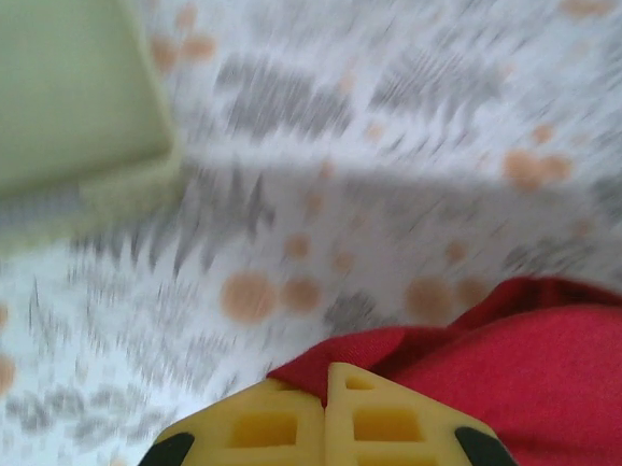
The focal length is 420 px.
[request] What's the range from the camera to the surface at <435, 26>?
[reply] 0.45 metres
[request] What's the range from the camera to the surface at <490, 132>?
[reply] 0.42 metres
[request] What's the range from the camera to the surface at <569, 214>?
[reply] 0.40 metres
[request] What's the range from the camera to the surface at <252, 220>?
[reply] 0.34 metres
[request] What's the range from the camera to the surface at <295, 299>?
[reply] 0.33 metres
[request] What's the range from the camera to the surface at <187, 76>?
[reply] 0.38 metres
